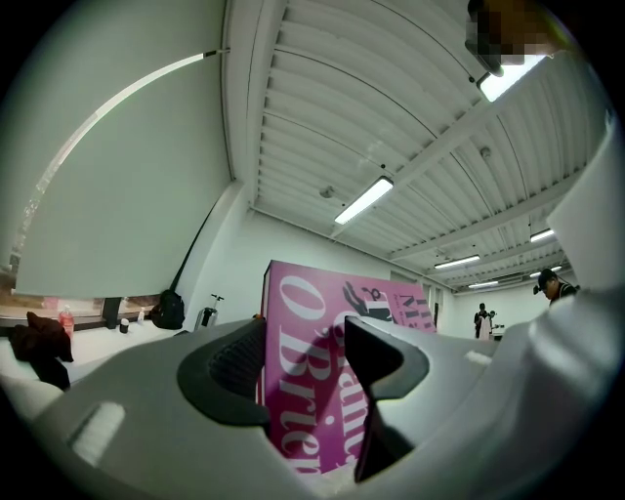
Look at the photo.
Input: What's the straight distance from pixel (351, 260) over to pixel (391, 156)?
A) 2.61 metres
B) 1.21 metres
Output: A)
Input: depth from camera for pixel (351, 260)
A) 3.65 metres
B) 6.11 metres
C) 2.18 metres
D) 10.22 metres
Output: A)
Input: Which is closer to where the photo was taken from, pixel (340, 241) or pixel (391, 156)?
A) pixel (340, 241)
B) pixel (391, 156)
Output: B)
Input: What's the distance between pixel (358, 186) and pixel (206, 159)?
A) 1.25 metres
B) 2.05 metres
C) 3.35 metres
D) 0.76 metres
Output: B)
